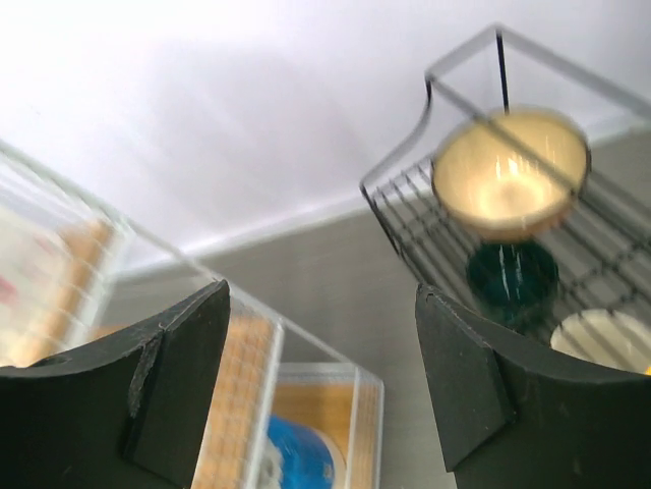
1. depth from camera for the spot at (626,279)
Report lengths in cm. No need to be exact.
Estimated at 45 cm.
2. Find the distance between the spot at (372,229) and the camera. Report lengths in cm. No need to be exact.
That's 66 cm.
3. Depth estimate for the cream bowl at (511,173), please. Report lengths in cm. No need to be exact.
39 cm, roughly.
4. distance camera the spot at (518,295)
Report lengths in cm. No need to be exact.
Estimated at 42 cm.
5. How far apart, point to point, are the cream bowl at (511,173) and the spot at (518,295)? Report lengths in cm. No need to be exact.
Looks like 13 cm.
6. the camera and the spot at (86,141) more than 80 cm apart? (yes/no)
no
